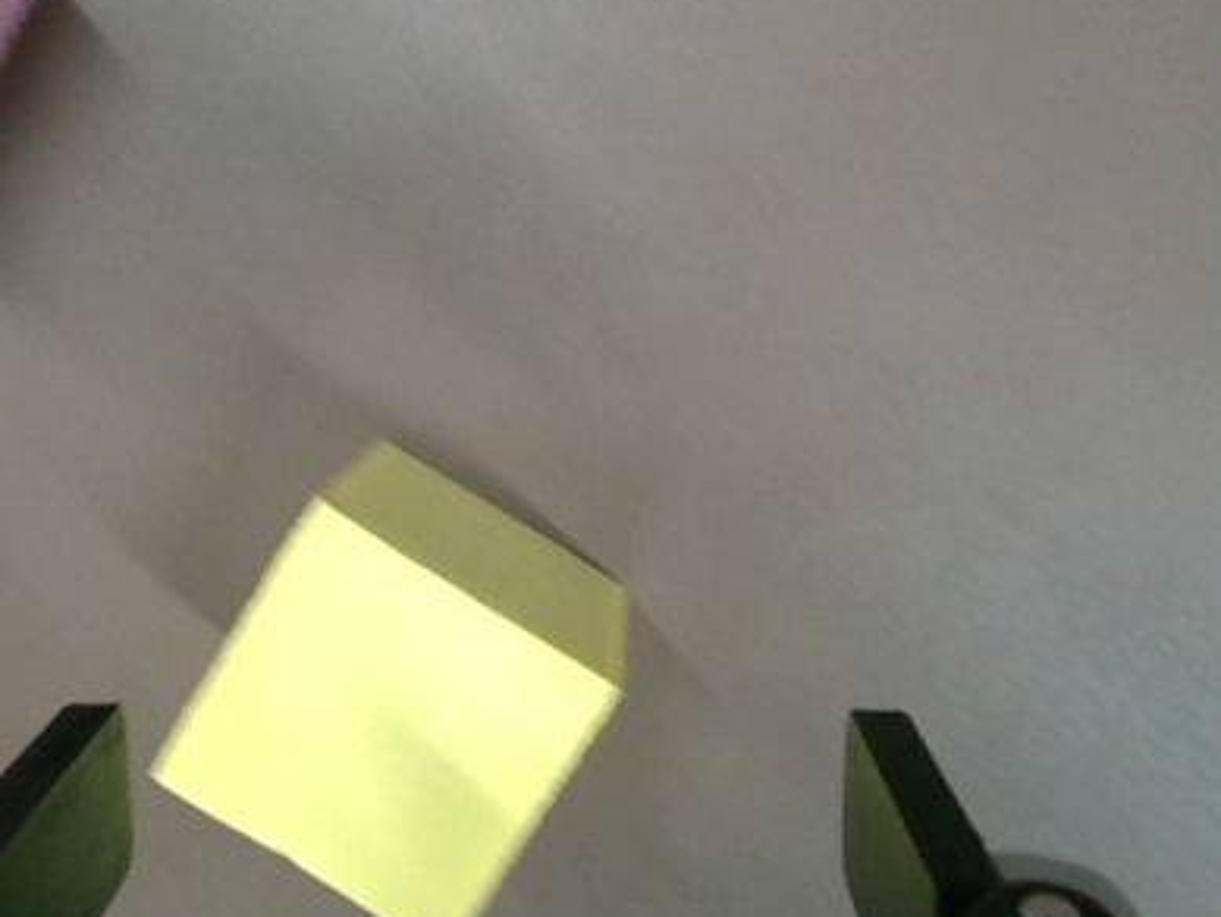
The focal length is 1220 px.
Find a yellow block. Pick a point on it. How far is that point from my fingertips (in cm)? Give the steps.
Where the fingertips would meet: pixel (486, 778), depth: about 16.4 cm
Yellow block: pixel (387, 717), depth: about 21.3 cm
Ahead = object depth - fingertip depth = 21.3 - 16.4 = 4.9 cm
Right of the fingertips: about -2.0 cm
Down from the fingertips: about 0.8 cm
Straight-line distance = sqrt(ahead^2 + right^2 + down^2) = sqrt(4.9^2 + (-2.0)^2 + 0.8^2) = 5.4 cm
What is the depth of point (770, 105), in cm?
26.0
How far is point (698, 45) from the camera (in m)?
0.260
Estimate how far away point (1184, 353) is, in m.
0.259
